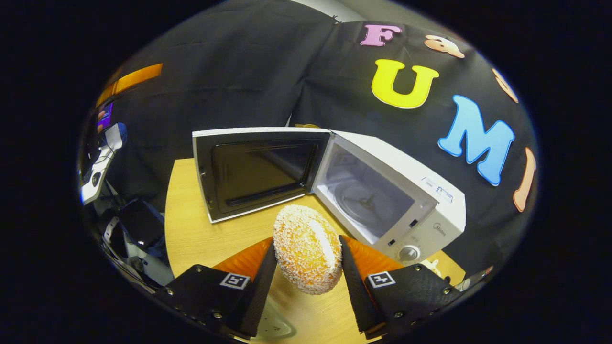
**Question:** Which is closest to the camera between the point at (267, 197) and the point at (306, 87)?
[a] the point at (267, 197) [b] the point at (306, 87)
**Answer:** [a] the point at (267, 197)

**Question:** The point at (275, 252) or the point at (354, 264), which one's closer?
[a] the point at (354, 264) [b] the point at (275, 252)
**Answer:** [a] the point at (354, 264)

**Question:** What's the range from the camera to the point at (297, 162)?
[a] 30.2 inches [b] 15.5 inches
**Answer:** [b] 15.5 inches

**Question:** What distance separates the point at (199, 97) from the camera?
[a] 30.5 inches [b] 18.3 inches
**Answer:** [a] 30.5 inches

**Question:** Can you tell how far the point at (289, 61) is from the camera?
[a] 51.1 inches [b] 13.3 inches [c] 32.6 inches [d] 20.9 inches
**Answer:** [c] 32.6 inches

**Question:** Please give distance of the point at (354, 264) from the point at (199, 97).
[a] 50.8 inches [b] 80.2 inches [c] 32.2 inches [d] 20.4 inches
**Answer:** [a] 50.8 inches

